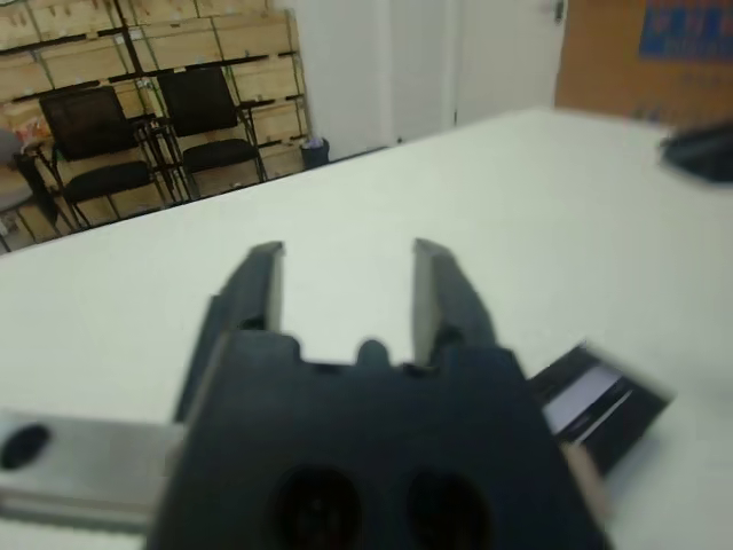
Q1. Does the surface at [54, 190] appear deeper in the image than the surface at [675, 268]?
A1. Yes

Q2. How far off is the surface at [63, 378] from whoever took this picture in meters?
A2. 0.3 metres

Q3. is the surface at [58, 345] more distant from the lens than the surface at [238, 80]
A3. No

